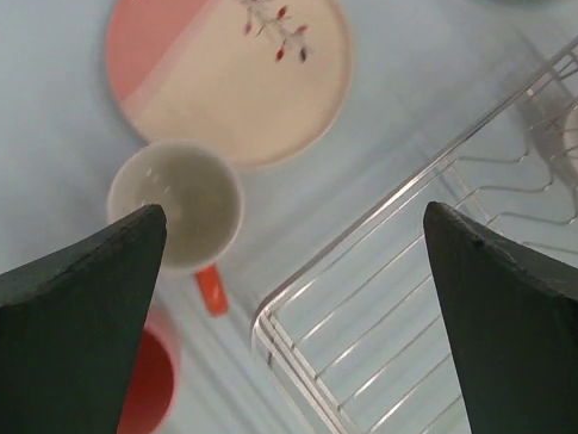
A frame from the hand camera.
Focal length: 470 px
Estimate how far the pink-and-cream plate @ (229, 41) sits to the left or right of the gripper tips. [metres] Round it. 0.06 metres to the left
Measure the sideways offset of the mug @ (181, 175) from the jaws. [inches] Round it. 3 inches to the left
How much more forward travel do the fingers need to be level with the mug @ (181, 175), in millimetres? 140 millimetres
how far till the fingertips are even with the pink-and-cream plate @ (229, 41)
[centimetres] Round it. 26 centimetres
